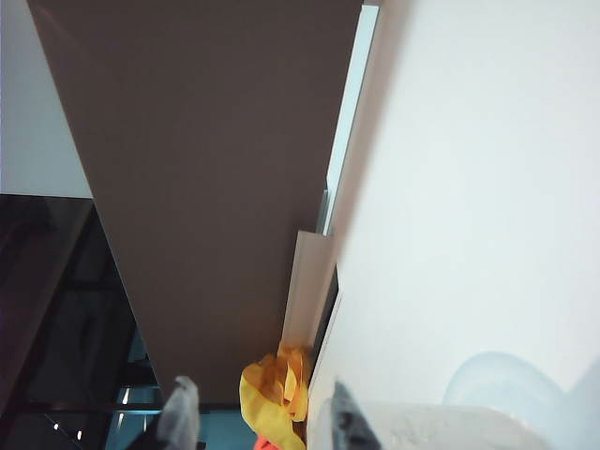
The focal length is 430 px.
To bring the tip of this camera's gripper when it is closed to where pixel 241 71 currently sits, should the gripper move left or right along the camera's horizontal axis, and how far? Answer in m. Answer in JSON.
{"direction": "left", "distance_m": 0.060}

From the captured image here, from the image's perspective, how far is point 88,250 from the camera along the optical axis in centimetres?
414.7

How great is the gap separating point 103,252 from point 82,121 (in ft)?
14.487

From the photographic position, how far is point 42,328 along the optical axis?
333.4cm

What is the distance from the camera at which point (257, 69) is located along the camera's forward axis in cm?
46.3

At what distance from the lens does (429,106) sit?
29.0 centimetres

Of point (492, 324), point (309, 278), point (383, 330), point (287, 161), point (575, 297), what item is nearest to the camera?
point (575, 297)

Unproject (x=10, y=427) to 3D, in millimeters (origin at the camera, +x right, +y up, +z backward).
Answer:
(-2047, -1420, -2942)

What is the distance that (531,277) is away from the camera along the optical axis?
17.5 centimetres

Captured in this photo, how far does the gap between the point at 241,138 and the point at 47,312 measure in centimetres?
353.4

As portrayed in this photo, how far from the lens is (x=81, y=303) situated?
4367 millimetres

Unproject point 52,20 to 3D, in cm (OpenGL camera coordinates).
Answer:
(-24.4, 19.6, -41.1)

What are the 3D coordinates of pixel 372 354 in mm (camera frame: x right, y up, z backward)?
(64, -125, -405)

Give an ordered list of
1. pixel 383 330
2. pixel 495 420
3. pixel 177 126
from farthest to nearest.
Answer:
pixel 177 126, pixel 383 330, pixel 495 420

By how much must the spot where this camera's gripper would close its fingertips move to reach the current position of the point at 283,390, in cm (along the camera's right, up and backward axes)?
(-3.4, -29.4, -75.3)

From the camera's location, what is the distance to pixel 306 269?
67.6cm

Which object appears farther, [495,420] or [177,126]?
[177,126]

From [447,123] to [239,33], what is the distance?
0.869 ft

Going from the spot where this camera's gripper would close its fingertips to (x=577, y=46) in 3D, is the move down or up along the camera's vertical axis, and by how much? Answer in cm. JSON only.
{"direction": "up", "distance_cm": 10.1}

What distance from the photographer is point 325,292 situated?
27.84 inches

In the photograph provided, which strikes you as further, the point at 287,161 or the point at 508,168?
the point at 287,161

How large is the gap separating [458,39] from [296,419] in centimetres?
74.7

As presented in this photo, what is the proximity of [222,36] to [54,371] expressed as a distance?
13.831 ft

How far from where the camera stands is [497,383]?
7.69 inches

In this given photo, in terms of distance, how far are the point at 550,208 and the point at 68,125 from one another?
513 mm

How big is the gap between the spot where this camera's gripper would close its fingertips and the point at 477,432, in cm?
11.8

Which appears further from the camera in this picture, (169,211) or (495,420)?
(169,211)
